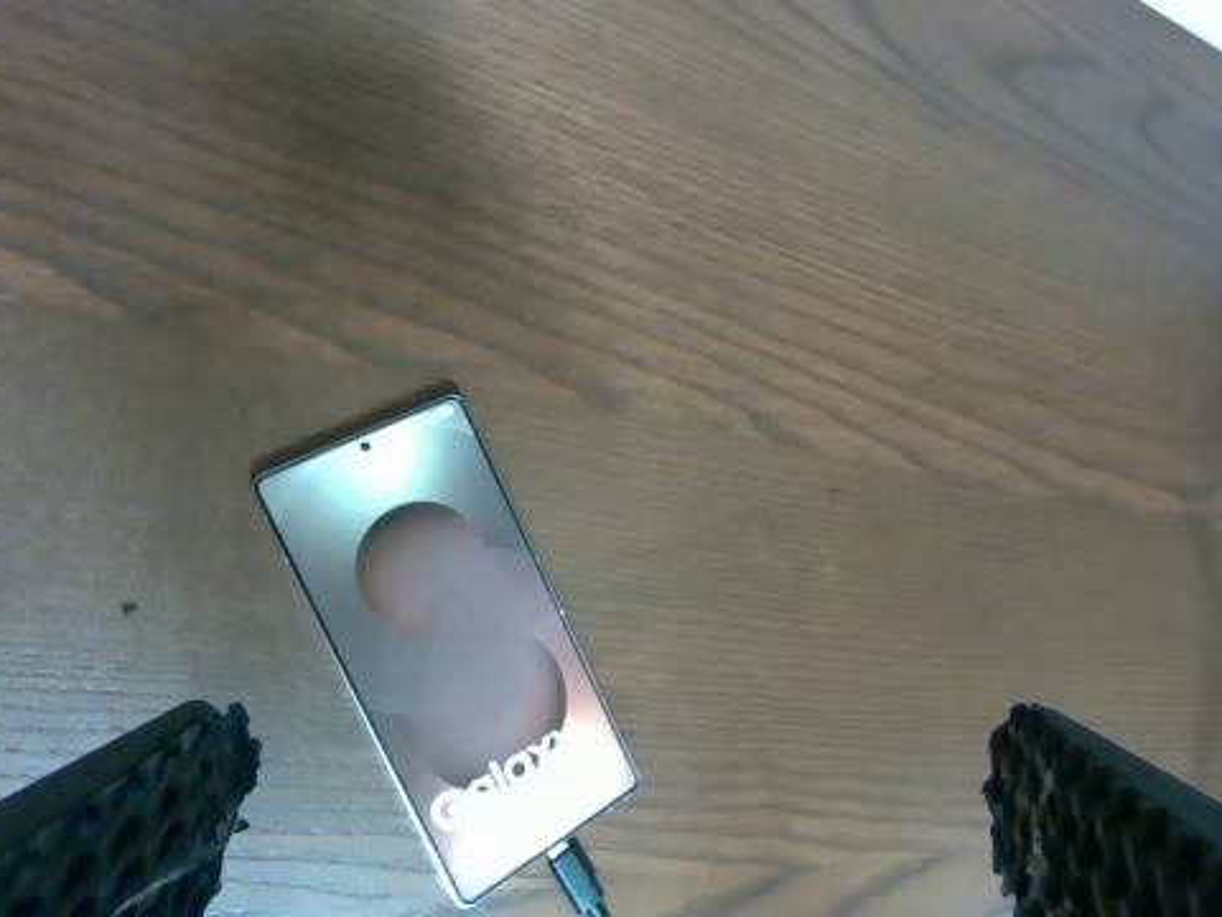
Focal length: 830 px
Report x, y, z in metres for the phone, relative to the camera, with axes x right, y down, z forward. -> (-0.055, 0.082, 0.298)
